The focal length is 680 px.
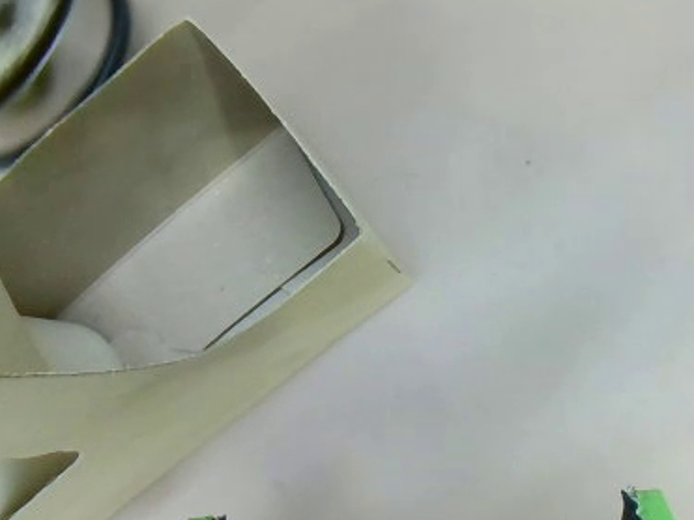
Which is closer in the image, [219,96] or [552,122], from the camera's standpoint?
[219,96]

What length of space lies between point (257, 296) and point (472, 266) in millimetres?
81

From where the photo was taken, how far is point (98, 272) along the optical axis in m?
0.27

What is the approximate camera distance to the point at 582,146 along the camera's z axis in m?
0.24

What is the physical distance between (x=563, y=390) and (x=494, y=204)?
0.231ft

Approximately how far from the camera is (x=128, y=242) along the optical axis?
262 mm

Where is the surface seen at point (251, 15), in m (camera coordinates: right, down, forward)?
(-0.042, -0.106, 0.281)

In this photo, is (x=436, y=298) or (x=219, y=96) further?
(x=436, y=298)

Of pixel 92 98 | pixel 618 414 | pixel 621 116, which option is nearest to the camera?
pixel 92 98

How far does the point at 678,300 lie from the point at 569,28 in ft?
0.37

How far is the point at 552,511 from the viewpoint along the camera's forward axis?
21.4 centimetres

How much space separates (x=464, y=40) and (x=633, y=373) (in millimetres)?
142

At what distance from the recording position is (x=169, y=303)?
0.26 meters

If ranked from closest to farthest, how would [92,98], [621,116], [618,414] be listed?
[92,98] < [618,414] < [621,116]

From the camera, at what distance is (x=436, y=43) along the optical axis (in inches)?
10.17

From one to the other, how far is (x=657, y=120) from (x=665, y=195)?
0.097ft

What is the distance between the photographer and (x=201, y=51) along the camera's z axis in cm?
19.0

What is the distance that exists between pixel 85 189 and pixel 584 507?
0.656 ft

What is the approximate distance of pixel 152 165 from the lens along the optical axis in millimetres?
228

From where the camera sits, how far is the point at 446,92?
25.3 centimetres

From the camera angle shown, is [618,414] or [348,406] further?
[348,406]

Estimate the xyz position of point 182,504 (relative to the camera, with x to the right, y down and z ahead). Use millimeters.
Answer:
(-65, 93, 246)

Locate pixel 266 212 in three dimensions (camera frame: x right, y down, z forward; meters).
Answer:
(-0.031, -0.019, 0.261)
